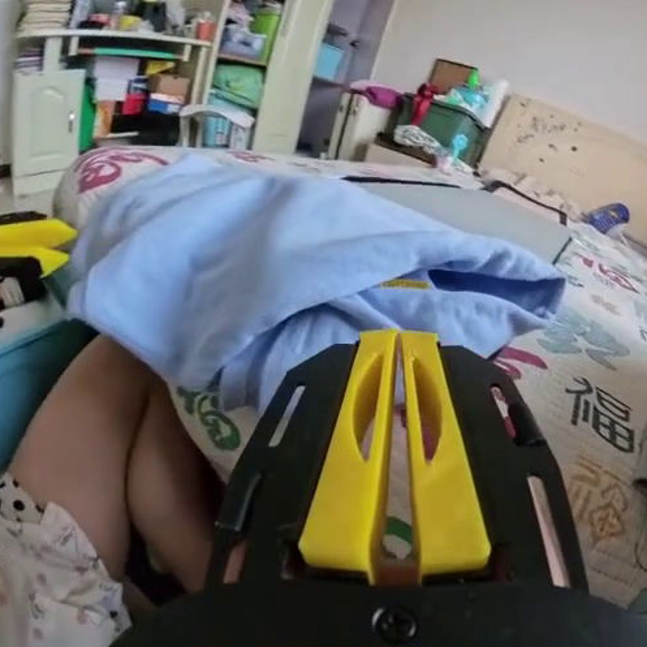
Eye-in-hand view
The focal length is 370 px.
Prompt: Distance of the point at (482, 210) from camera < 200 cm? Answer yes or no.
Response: yes

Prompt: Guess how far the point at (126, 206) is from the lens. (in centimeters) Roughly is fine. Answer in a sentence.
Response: Along the camera's viewing axis, the point at (126, 206) is 52 cm out.

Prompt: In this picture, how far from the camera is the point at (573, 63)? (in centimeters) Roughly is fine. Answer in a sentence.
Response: From the viewpoint of this photo, the point at (573, 63) is 203 cm away.

